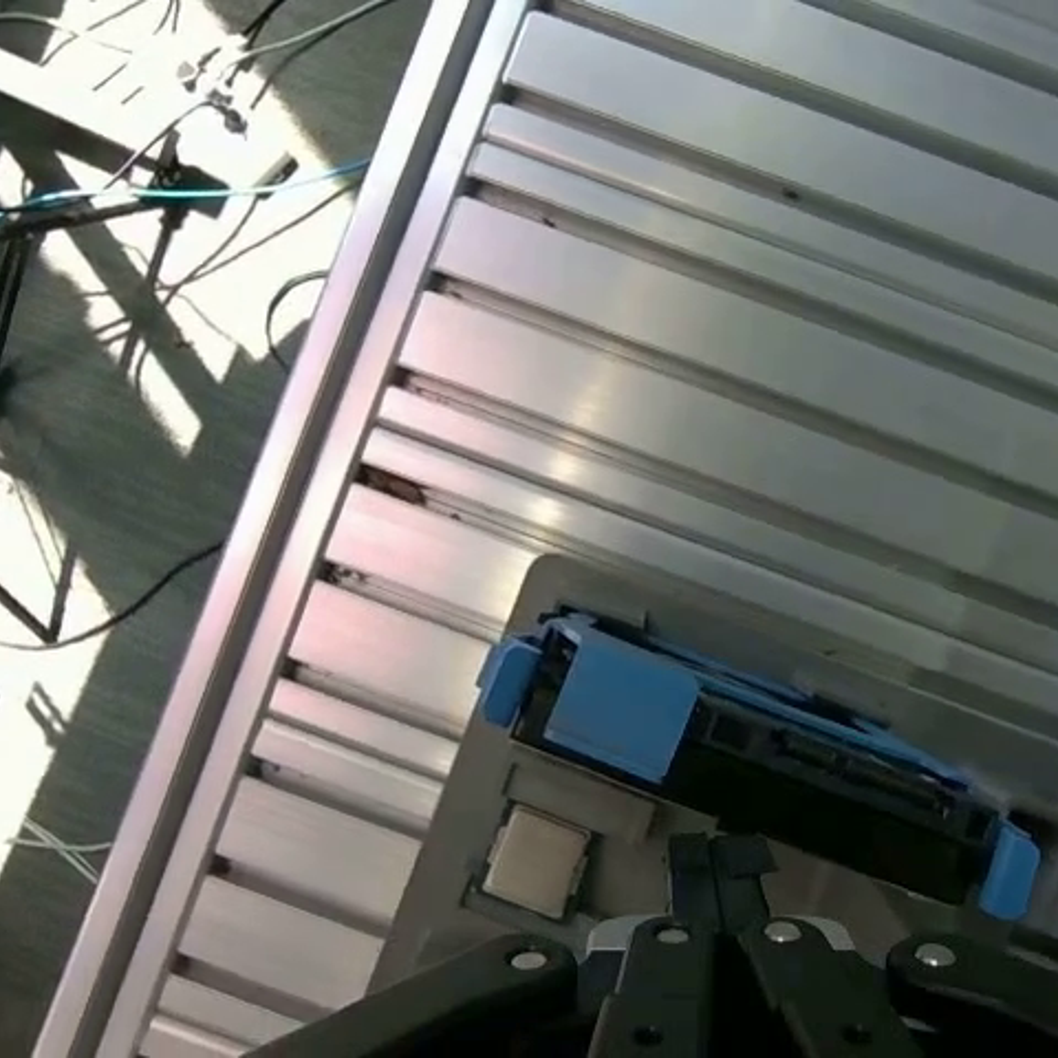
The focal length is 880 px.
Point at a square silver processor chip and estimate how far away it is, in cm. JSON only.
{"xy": [536, 858], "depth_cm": 31.4}
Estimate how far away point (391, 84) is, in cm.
119.3
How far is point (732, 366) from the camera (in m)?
0.339
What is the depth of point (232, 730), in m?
0.332
